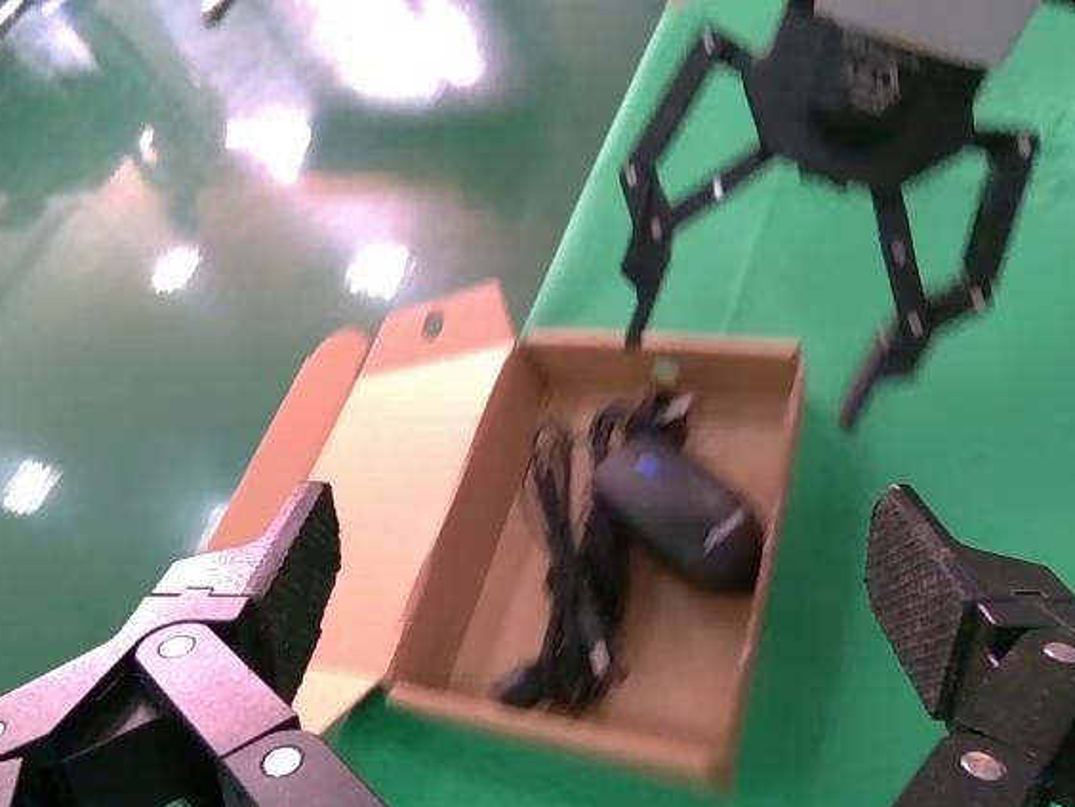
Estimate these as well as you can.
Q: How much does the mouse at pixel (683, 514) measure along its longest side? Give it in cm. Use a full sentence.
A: At its longest, the mouse at pixel (683, 514) measures roughly 10.5 centimeters.
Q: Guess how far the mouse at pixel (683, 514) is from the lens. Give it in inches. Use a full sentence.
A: The mouse at pixel (683, 514) is at a depth of 17.7 inches.
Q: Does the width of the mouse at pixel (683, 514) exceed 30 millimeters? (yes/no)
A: yes
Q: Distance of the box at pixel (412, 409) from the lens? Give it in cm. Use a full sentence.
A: Relative to the camera, the box at pixel (412, 409) sits at a depth of 59.4 centimeters.
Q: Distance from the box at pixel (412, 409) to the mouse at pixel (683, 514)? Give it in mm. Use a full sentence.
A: The estimated distance from the box at pixel (412, 409) to the mouse at pixel (683, 514) is 234 millimeters.
